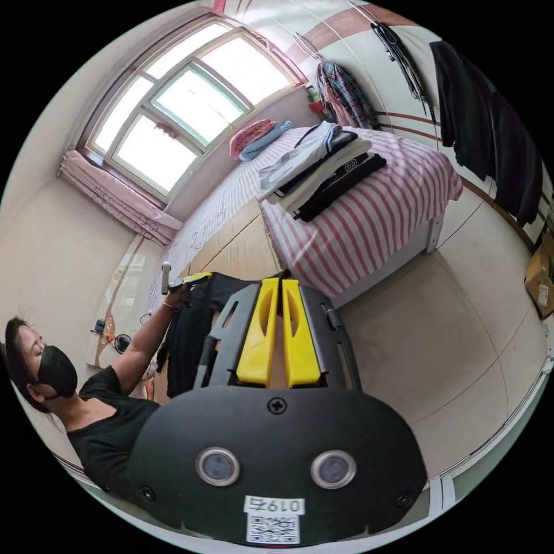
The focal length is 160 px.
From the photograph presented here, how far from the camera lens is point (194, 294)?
29.39 inches

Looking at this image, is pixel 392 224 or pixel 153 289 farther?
pixel 153 289

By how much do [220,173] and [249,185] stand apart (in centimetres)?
117.6

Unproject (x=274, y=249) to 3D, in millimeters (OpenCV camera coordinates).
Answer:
(-14, -97, 497)

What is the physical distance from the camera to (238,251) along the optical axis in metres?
0.65

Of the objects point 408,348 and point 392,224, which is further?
point 408,348

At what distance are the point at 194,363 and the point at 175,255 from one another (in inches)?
55.55

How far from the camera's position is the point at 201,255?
3.074 feet

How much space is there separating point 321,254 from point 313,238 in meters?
0.05

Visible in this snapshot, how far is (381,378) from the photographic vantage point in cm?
59.0

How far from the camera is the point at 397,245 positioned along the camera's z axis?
47.5cm

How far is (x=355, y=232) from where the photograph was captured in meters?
0.41

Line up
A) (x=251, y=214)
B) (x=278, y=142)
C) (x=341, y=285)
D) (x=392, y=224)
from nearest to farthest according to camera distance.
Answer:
(x=392, y=224) < (x=341, y=285) < (x=251, y=214) < (x=278, y=142)

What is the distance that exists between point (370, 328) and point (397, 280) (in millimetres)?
295

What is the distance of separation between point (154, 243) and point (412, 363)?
9.933ft

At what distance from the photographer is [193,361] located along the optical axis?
0.53 meters

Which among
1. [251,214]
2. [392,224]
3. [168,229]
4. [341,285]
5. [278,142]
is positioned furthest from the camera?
[168,229]

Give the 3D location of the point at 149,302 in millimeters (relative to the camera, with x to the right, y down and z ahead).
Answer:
(-1469, 247, 1481)

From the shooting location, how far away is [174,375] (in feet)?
1.91

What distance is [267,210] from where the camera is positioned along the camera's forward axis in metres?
0.69

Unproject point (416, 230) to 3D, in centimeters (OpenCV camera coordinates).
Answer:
(54.7, -20.0, 49.0)

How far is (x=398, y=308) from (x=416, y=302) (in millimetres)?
101

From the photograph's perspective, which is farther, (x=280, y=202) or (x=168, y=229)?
(x=168, y=229)
